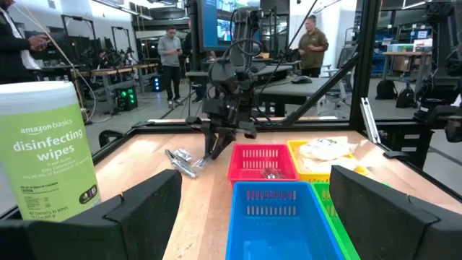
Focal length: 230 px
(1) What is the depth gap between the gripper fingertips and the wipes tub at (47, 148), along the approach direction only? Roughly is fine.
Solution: About 20 cm
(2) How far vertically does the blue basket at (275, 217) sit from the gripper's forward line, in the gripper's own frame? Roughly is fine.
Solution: 21 cm down
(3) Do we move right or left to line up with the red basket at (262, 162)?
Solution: Right
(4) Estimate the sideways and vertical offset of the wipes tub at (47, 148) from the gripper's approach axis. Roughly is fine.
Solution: 27 cm to the left and 8 cm down
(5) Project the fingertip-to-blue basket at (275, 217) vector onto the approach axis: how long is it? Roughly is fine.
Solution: About 22 cm
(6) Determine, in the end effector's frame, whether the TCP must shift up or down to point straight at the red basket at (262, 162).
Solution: Down
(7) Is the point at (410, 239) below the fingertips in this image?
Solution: Yes
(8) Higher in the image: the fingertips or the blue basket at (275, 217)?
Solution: The fingertips
